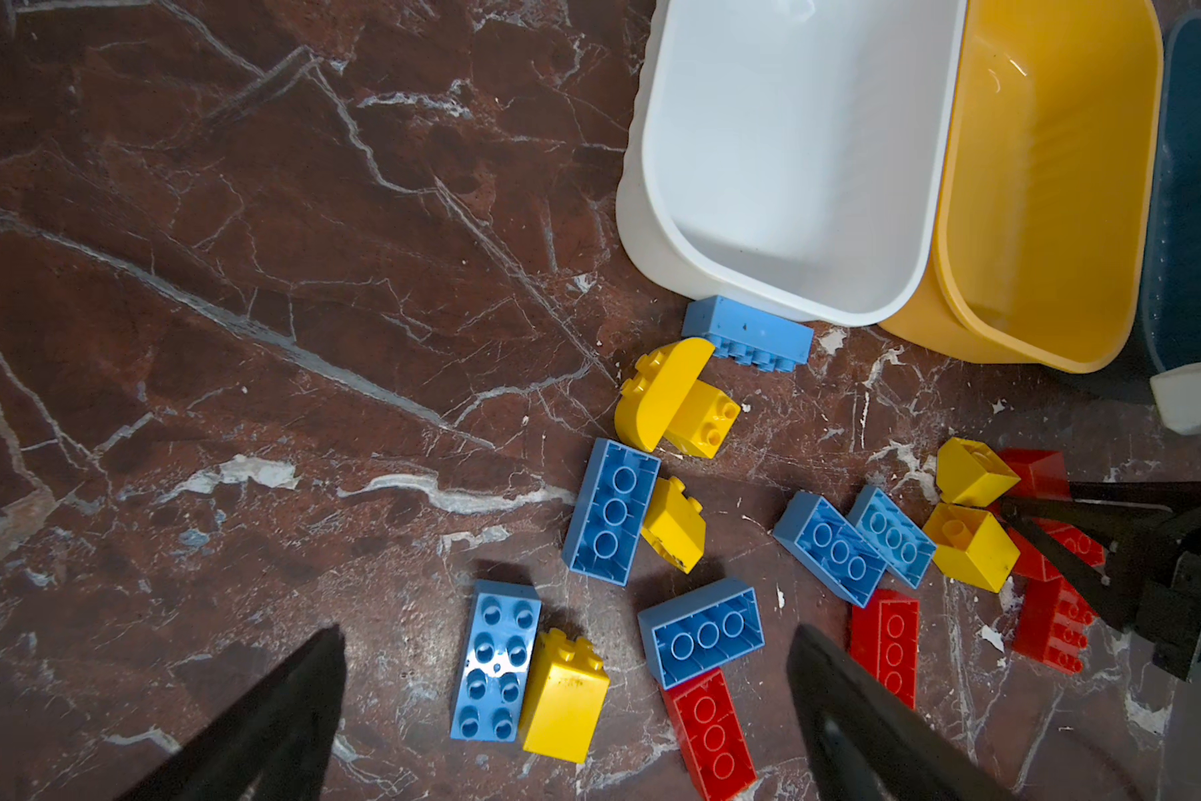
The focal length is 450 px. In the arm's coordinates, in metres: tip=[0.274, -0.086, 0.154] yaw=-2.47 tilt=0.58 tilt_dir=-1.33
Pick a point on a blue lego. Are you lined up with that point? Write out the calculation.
Blue lego: at (703, 629)
Spot straight below the gripper: (486, 520)
Gap right in the image ≈ 0.121 m
Gap up in the image ≈ -0.062 m
Image right, in the arm's axes = (cos(yaw), sin(yaw)) = (cos(-2.47), sin(-2.47)) = (-0.783, -0.622)
Image up, in the arm's axes = (-sin(yaw), cos(yaw)) = (0.622, -0.783)
Move = gap right × image right + gap up × image up = 0.121 × (-0.783, -0.622) + (-0.062) × (0.622, -0.783) = (-0.133, -0.027) m
Target = tip + move = (0.274, -0.086) + (-0.133, -0.027) = (0.141, -0.113) m
Distance to move = √((-0.133)² + (-0.027)²) = 0.136 m
Lined up (within 0.02 m)? 0.136 ≥ 0.02, so no
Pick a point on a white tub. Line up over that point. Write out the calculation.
White tub: at (792, 123)
Spot straight below the gripper: (486, 520)
Gap right in the image ≈ 0.191 m
Gap up in the image ≈ 0.225 m
Image right, in the arm's axes = (cos(yaw), sin(yaw)) = (cos(-2.47), sin(-2.47)) = (-0.783, -0.622)
Image up, in the arm's axes = (-sin(yaw), cos(yaw)) = (0.622, -0.783)
Move = gap right × image right + gap up × image up = 0.191 × (-0.783, -0.622) + 0.225 × (0.622, -0.783) = (-0.010, -0.295) m
Target = tip + move = (0.274, -0.086) + (-0.010, -0.295) = (0.264, -0.381) m
Distance to move = √((-0.010)² + (-0.295)²) = 0.295 m
Already lined up (within 0.02 m)? 0.295 ≥ 0.02, so no
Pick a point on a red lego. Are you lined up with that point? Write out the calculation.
Red lego: at (698, 702)
Spot straight below the gripper: (486, 520)
Gap right in the image ≈ 0.113 m
Gap up in the image ≈ -0.095 m
Image right, in the arm's axes = (cos(yaw), sin(yaw)) = (cos(-2.47), sin(-2.47)) = (-0.783, -0.622)
Image up, in the arm's axes = (-sin(yaw), cos(yaw)) = (0.622, -0.783)
Move = gap right × image right + gap up × image up = 0.113 × (-0.783, -0.622) + (-0.095) × (0.622, -0.783) = (-0.148, 0.004) m
Target = tip + move = (0.274, -0.086) + (-0.148, 0.004) = (0.126, -0.082) m
Distance to move = √((-0.148)² + 0.004²) = 0.148 m
Lined up (within 0.02 m)? 0.148 ≥ 0.02, so no
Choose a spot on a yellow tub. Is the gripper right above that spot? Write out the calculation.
Yellow tub: at (1028, 288)
Spot straight below the gripper: (486, 520)
Gap right in the image ≈ 0.379 m
Gap up in the image ≈ 0.137 m
Image right, in the arm's axes = (cos(yaw), sin(yaw)) = (cos(-2.47), sin(-2.47)) = (-0.783, -0.622)
Image up, in the arm's axes = (-sin(yaw), cos(yaw)) = (0.622, -0.783)
Move = gap right × image right + gap up × image up = 0.379 × (-0.783, -0.622) + 0.137 × (0.622, -0.783) = (-0.212, -0.343) m
Target = tip + move = (0.274, -0.086) + (-0.212, -0.343) = (0.062, -0.429) m
Distance to move = √((-0.212)² + (-0.343)²) = 0.403 m
Lined up (within 0.02 m)? 0.403 ≥ 0.02, so no
